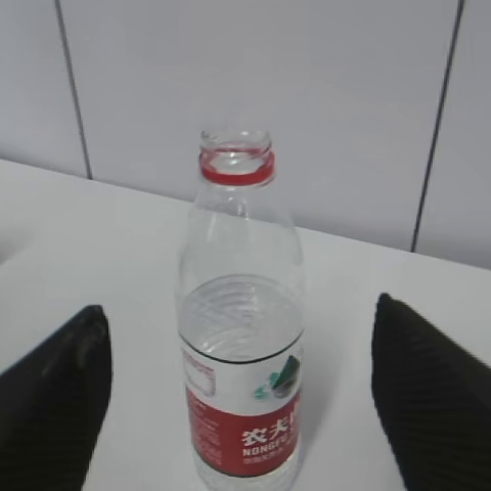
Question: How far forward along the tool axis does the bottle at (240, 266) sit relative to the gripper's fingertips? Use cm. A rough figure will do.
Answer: 9 cm

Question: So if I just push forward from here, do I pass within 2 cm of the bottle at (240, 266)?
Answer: No

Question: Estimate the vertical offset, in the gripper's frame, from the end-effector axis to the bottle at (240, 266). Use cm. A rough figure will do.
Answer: 3 cm down

